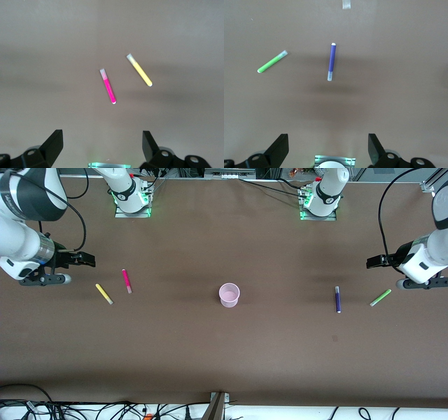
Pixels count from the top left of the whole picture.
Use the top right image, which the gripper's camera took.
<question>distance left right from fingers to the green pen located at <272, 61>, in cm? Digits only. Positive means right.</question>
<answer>-21.7</answer>
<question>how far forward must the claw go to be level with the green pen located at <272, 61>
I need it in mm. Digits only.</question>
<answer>321</answer>
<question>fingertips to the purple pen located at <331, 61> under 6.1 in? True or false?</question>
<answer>false</answer>
